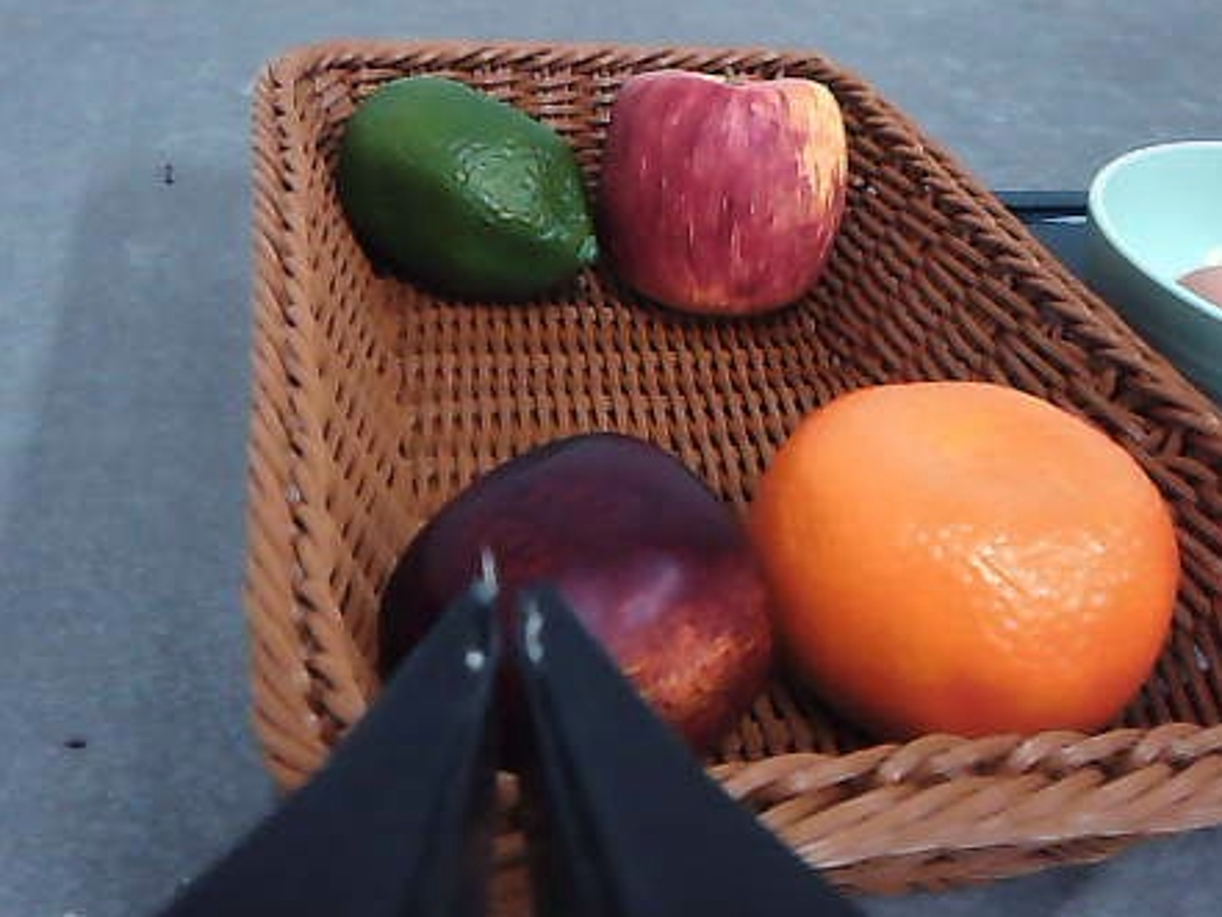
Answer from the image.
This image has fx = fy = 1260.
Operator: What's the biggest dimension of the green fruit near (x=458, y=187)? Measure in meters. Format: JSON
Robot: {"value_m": 0.081}
